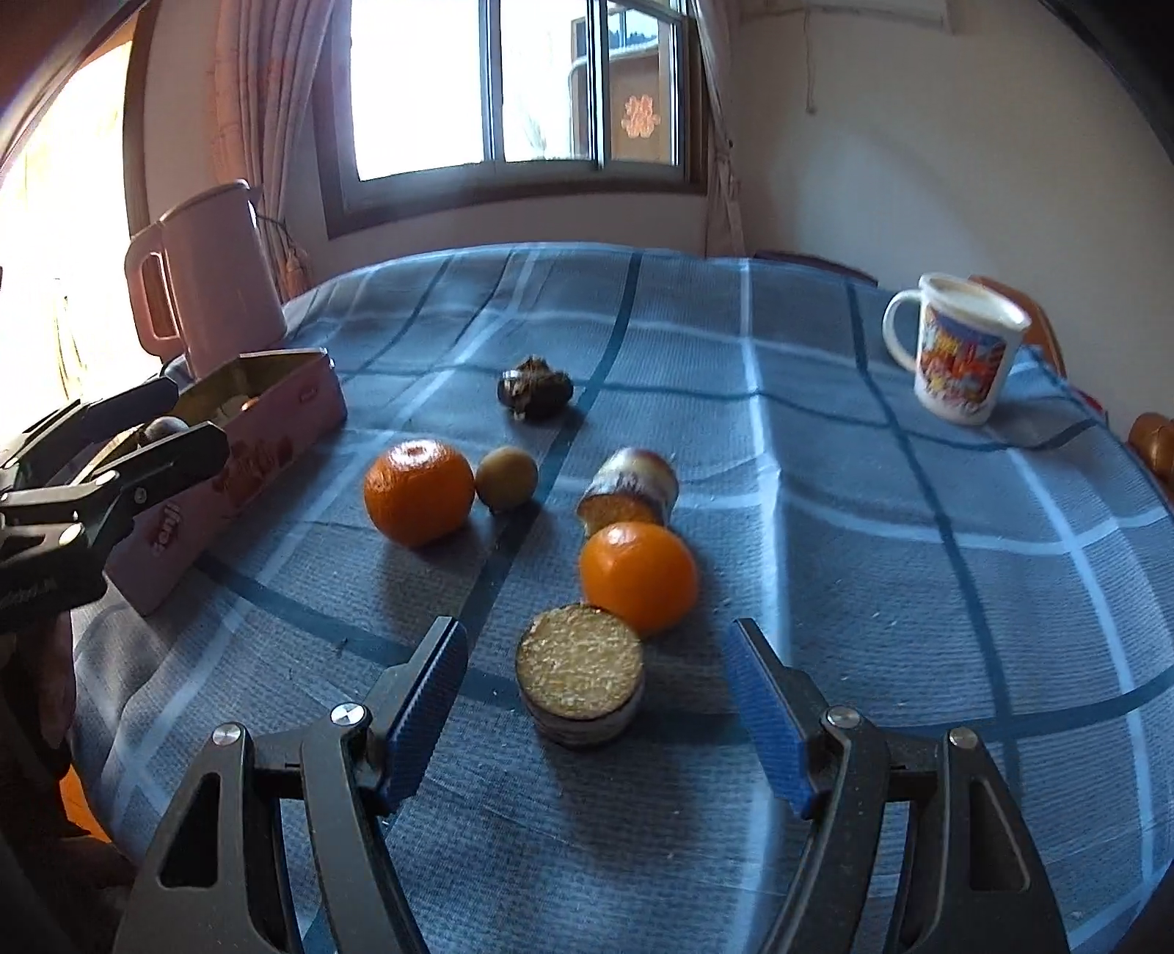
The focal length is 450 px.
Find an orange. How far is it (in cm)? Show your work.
Position in the image: (637, 571)
Edge pixels: (588, 540), (691, 607)
Size in the image = sqrt((691 - 588)^2 + (607 - 540)^2) = 123 px
Physical size: about 3.9 cm
Distance = focal length * physical size / size in the image = 450 * 3.9 / 123 = 14.3 cm
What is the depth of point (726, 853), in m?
0.09
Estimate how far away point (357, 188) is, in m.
0.91
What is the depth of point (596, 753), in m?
0.11
